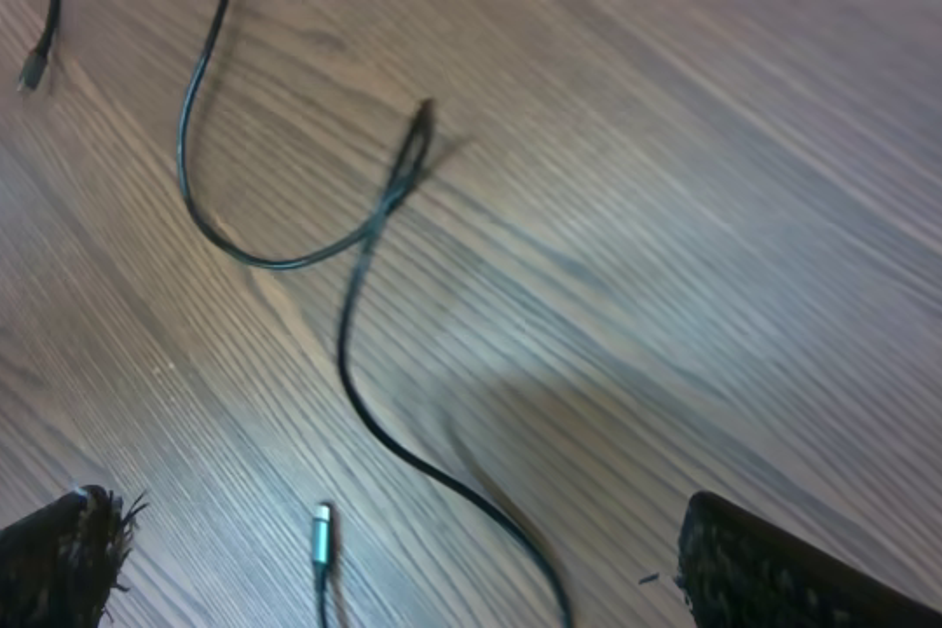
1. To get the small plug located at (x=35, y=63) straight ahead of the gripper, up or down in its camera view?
up
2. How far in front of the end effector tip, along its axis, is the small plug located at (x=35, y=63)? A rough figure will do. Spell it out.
thirty-two centimetres
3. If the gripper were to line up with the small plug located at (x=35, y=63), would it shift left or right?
left
